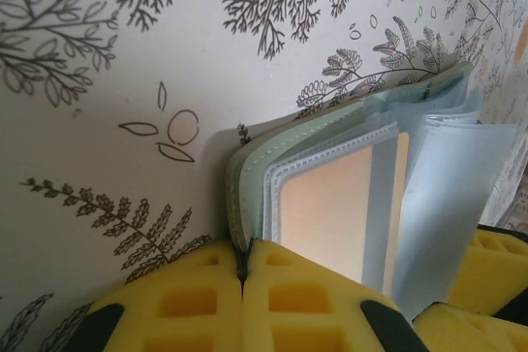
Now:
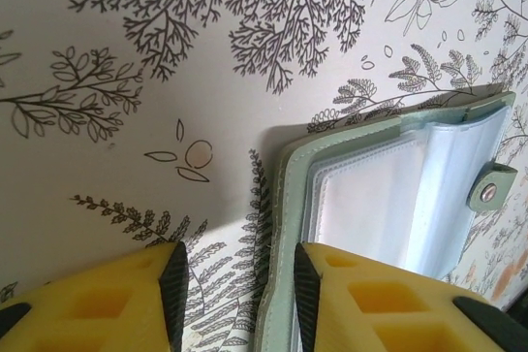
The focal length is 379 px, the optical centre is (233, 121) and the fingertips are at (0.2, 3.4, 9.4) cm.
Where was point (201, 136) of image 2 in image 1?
[185, 104]
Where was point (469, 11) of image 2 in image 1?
out of view
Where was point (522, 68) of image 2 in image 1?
[477, 52]
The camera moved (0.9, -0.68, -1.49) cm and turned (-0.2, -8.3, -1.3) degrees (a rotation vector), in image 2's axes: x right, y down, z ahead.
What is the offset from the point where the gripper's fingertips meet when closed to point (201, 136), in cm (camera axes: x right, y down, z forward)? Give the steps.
Match in image 1: (185, 104)
Lens distortion: small
Corrected for the turn = (185, 104) rotated by (0.2, 8.3, 1.3) degrees = (241, 102)
Parallax in x = 241 − 201 = 40 px
Pixels from centre = 241 − 233 = 8 px
Depth = (focal length × move right − pixels from centre × move ahead) / parallax = (379 × 0.9 − 8 × (-1.49)) / 40 = (341.1 − (-11.92)) / 40 = 353.02 / 40 = 8.8 cm
Right of the camera = (x − centre x) × depth / focal length = (201 − 233) × 8.8 / 379 = -0.7 cm
Down from the camera = (y − centre y) × depth / focal length = (136 − 121) × 8.8 / 379 = 0.3 cm
Offset = (right, down, depth) − fingertips = (-0.7, 0.3, 8.8) − (0.2, 3.4, 9.4) = (-0.9, -3.1, -0.6) cm
If I closed now, would that point be between the fingertips? no
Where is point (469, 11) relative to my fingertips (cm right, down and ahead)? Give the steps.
Match in image 1: out of view, so can't triangulate
Estimated depth ≈ 14.4 cm
Right of the camera ≈ 9.1 cm
Down from the camera ≈ -4.3 cm
Offset = (right, down, depth) − fingertips = (9.1, -4.3, 14.4) − (0.2, 3.4, 9.4) = (8.9, -7.7, 5.0) cm
If I closed now, would that point be between the fingertips? no
